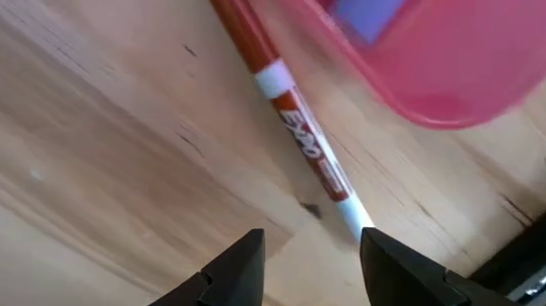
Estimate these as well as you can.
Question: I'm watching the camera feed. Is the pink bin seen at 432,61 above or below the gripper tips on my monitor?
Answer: In the image, the pink bin seen at 432,61 is above the gripper tips.

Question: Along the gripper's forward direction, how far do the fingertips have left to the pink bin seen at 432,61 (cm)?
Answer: 3.8 centimetres more.

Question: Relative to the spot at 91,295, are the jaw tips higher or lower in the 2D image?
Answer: In the 2D image, the jaw tips appear higher than the spot at 91,295.

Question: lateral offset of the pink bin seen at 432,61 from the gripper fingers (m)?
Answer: Roughly 0.046 metres to the right.

